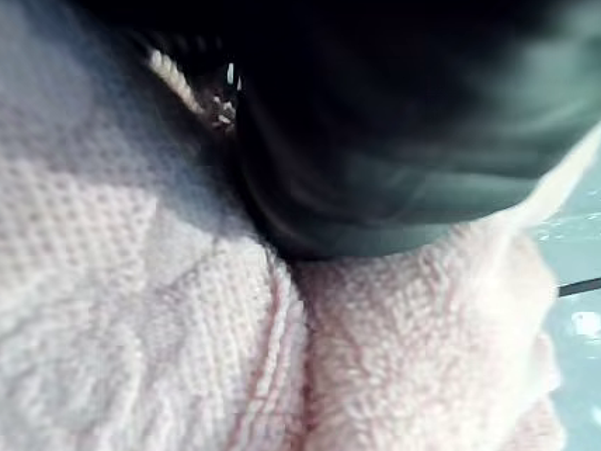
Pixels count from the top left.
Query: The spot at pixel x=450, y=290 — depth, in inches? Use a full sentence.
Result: The range from the camera to the spot at pixel x=450, y=290 is 2.9 inches.
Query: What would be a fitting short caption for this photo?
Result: A blurry close-up of pale pink textured fabric beneath a dark, smooth object.
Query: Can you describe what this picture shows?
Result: It shows a close, blurred view of light pinkish woven and fluffy cloth against a dark greenish-black object, with a pale blue-green surface at the right edge.
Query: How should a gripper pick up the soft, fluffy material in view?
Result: Pinch a fold gently and lift.
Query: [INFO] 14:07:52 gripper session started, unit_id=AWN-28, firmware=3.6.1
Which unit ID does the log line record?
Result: The log line records unit ID AWN-28.
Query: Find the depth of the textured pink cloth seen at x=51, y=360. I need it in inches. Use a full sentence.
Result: Seen from the camera, the textured pink cloth seen at x=51, y=360 lies at a depth of 2.2 inches.
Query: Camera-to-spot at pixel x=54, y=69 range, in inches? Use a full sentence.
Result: The z-distance from the camera to the spot at pixel x=54, y=69 is 2.3 inches.
